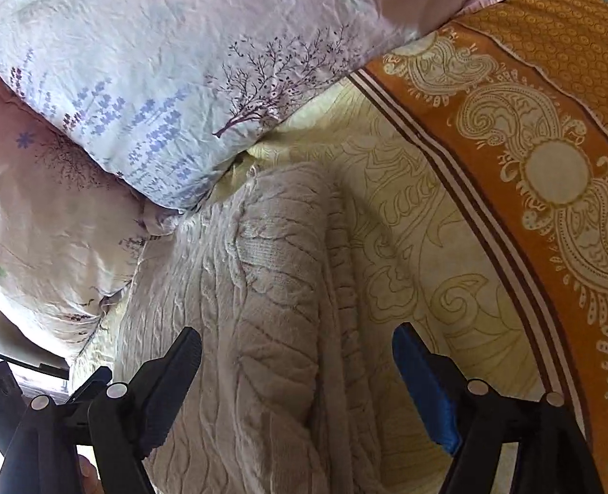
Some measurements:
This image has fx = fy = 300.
| range to the surface at (73, 154) | 10.3 inches. |
| the surface at (286, 452) depth (from camera) | 3.3 inches. |
| the surface at (151, 378) depth estimate | 2.9 inches. |
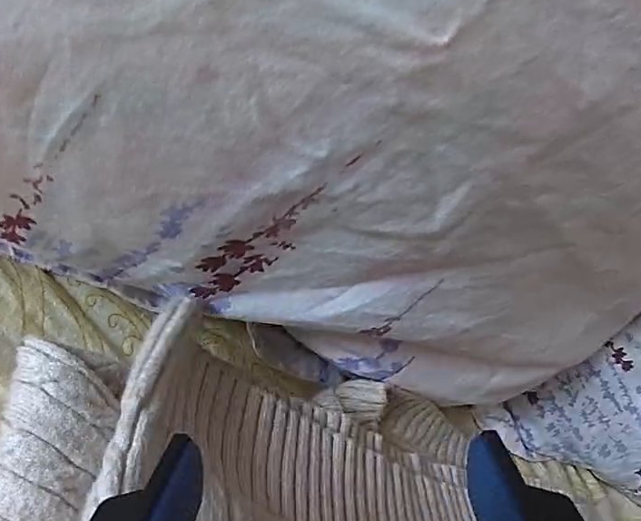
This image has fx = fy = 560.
| range to the surface at (548, 58) | 4.5 inches. |
| the surface at (448, 425) depth (from camera) | 11.1 inches. |
| the surface at (210, 247) depth estimate | 6.0 inches. |
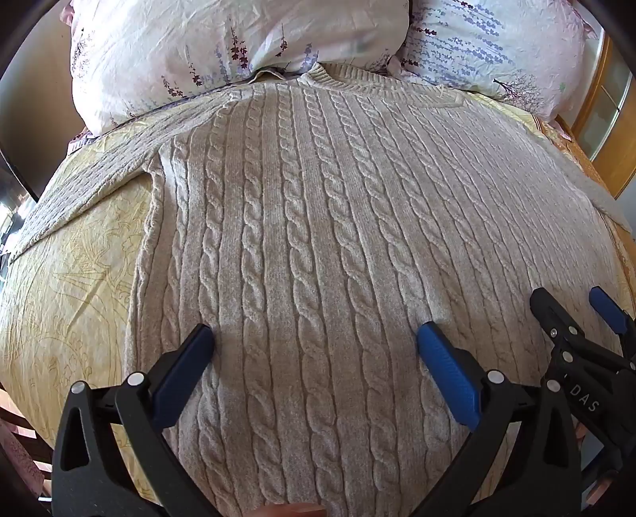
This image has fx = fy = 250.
| range to the surface at (316, 192) | 6.0 inches. |
| the surface at (334, 132) depth (from camera) | 7.4 inches. |
| the surface at (348, 110) depth estimate | 8.3 inches. |
